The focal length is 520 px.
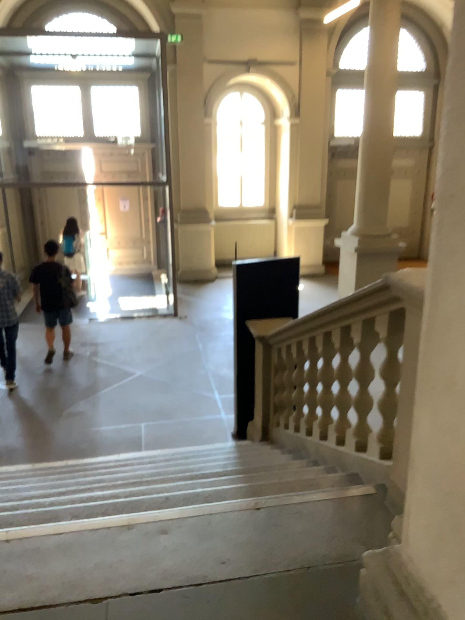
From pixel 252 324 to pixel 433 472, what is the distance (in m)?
3.25

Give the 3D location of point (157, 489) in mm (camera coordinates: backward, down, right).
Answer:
(-2811, 1011, -402)

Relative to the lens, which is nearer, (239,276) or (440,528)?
(440,528)

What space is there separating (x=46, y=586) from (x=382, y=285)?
5.83ft

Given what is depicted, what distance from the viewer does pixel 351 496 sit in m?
2.31

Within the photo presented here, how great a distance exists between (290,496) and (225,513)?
320mm

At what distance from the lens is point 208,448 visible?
397 cm

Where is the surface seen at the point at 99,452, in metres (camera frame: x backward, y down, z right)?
(-4.48, 1.30, -1.15)

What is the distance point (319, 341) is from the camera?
11.0 feet

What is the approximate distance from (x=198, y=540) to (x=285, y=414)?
227 centimetres

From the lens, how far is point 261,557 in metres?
1.96

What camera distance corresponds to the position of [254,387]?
15.9 ft

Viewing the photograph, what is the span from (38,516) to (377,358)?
180cm

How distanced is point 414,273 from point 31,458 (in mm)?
3647

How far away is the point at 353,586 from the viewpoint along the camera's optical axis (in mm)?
1813

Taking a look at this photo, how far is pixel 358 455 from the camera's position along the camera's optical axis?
2.80m

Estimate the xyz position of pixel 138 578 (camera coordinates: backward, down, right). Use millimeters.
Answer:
(-1869, 996, -338)

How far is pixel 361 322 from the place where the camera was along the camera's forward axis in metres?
2.69

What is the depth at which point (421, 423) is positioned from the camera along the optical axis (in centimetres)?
145
